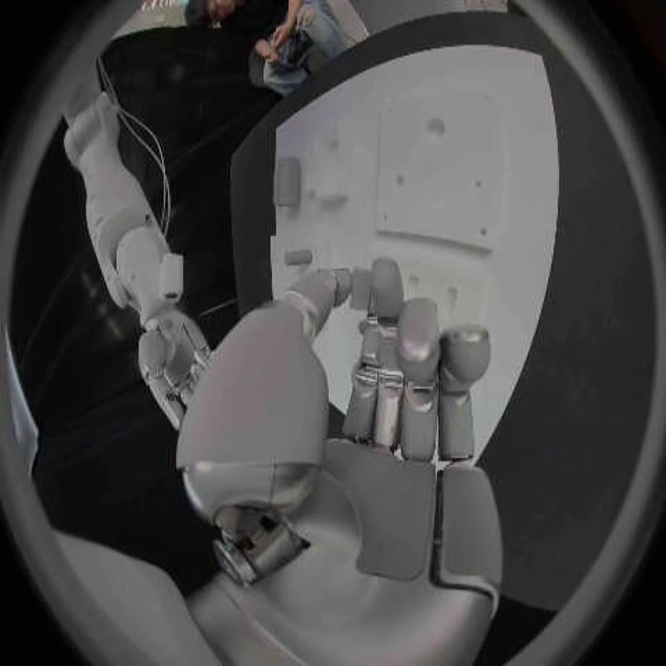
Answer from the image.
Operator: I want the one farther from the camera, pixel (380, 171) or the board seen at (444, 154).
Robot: pixel (380, 171)
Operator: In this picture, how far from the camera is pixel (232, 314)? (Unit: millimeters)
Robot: around 1418 millimeters
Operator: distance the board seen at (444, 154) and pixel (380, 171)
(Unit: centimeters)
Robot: around 7 centimeters
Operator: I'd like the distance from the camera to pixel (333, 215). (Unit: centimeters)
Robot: around 22 centimeters
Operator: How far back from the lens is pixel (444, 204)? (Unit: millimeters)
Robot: around 129 millimeters
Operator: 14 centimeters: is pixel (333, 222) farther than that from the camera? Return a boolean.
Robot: true
